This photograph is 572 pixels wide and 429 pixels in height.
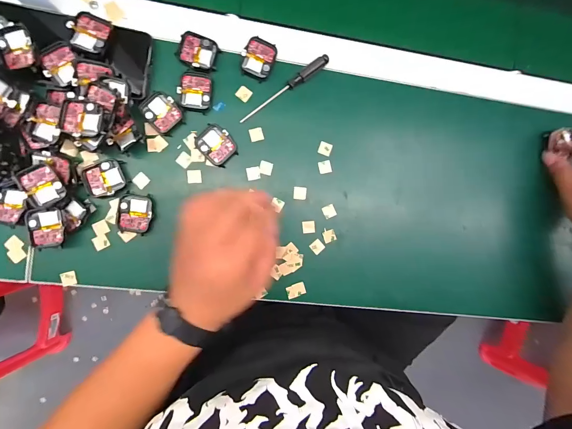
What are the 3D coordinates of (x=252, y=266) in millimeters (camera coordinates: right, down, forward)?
(-31, 48, 276)

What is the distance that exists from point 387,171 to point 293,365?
26.7 cm

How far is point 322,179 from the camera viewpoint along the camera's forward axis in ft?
1.241

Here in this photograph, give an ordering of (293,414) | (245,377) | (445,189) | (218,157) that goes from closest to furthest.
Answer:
(293,414) < (245,377) < (218,157) < (445,189)

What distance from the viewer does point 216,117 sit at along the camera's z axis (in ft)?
1.165

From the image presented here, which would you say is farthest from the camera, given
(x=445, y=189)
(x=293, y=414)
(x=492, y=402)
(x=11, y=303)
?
(x=11, y=303)

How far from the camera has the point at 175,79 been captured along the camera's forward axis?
0.344m

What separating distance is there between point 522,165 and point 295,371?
411 millimetres

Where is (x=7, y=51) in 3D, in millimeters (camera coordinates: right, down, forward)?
(-286, -168, 305)

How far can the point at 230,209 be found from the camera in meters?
0.265

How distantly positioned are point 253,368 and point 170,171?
24.6cm

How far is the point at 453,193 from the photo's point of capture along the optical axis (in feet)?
1.387

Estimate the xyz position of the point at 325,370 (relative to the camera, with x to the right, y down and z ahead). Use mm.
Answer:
(43, 171, 325)

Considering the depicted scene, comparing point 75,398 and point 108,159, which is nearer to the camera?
point 75,398

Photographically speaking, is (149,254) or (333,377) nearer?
(333,377)

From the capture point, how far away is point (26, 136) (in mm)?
315

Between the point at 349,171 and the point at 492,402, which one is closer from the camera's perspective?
the point at 349,171

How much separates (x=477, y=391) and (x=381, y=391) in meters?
0.718

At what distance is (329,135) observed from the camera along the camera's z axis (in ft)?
1.236

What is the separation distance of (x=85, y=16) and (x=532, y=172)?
0.591 metres

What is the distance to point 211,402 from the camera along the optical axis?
277 millimetres

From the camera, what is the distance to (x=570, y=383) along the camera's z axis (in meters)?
0.561

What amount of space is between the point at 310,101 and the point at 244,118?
8.5 cm
